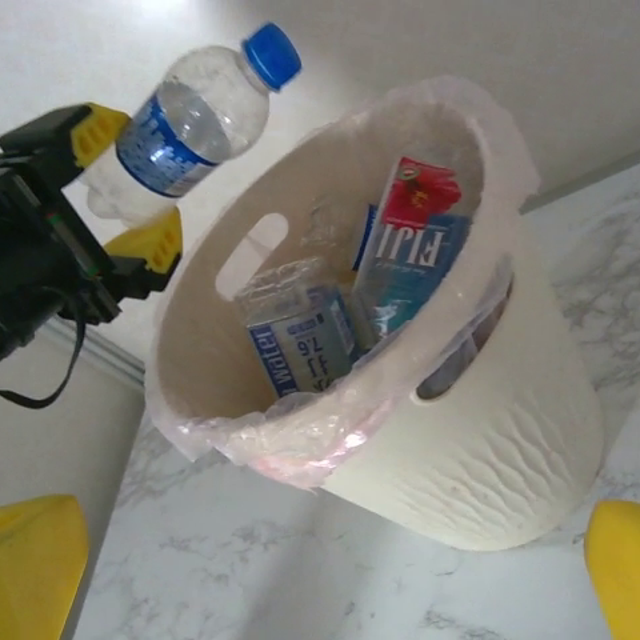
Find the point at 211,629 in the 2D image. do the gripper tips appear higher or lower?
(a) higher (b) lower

a

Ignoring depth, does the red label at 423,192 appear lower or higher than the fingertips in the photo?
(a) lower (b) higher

b

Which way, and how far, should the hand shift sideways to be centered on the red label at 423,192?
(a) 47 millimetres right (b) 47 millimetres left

a

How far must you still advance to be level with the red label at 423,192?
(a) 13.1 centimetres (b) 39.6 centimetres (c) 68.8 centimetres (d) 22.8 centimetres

d

